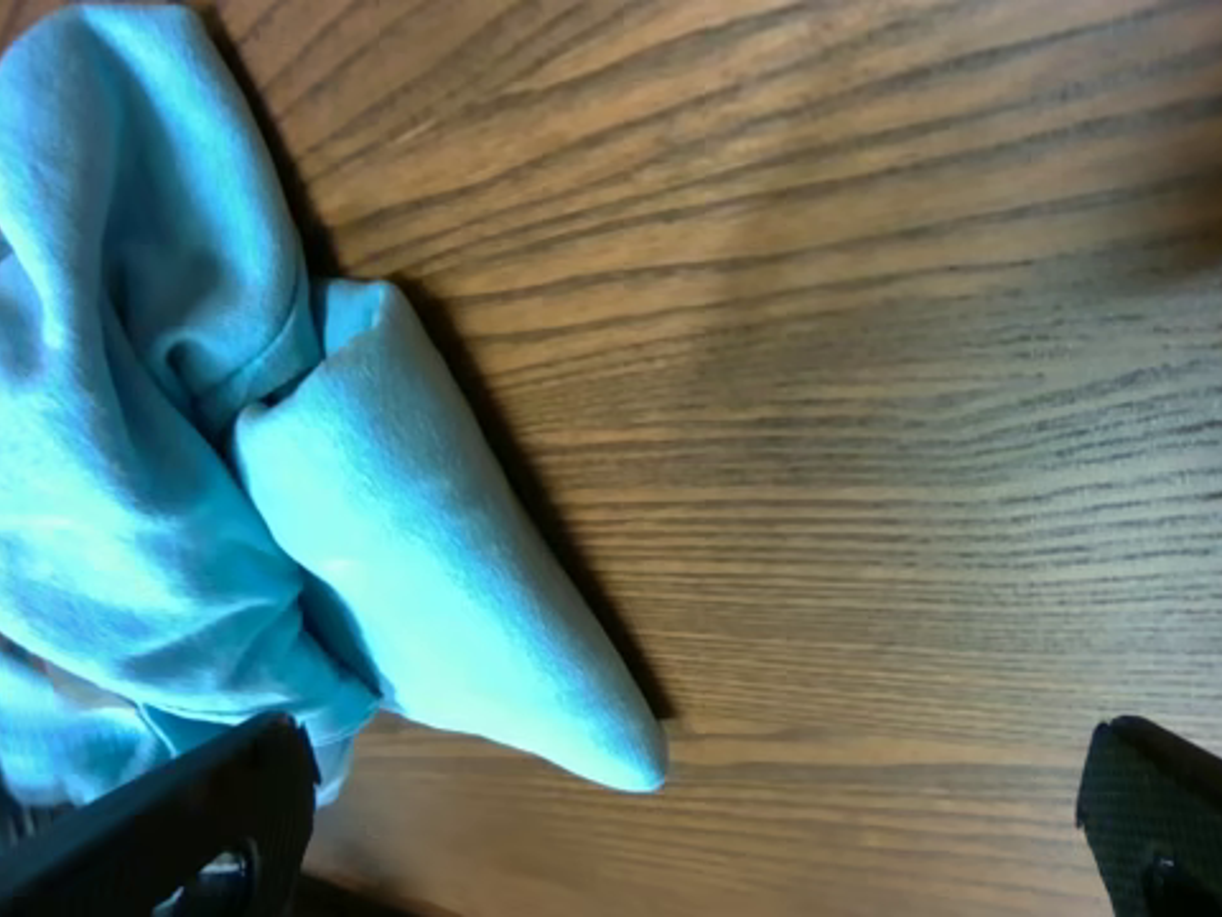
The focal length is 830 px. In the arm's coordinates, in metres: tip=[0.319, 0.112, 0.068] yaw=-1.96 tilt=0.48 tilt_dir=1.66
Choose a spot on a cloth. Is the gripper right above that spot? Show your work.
Cloth: pixel (204, 500)
Where the gripper would land: (877, 416)
Offset right in the picture ≈ -0.136 m
Offset up in the picture ≈ -0.033 m
Picture right, in the arm's axes = (cos(yaw), sin(yaw)) = (cos(-1.96), sin(-1.96)) = (-0.379, -0.925)
Picture up, in the arm's axes = (-sin(yaw), cos(yaw)) = (0.925, -0.379)
Move = offset right × picture right + offset up × picture up = -0.136 × (-0.379, -0.925) + (-0.033) × (0.925, -0.379) = (0.021, 0.138) m
New position = tip + move = (0.319, 0.112) + (0.021, 0.138) = (0.340, 0.250) m
Length of the move = √(0.021² + 0.138²) = 0.140 m
Lined up (within 0.02 m)? 0.140 ≥ 0.02, so no
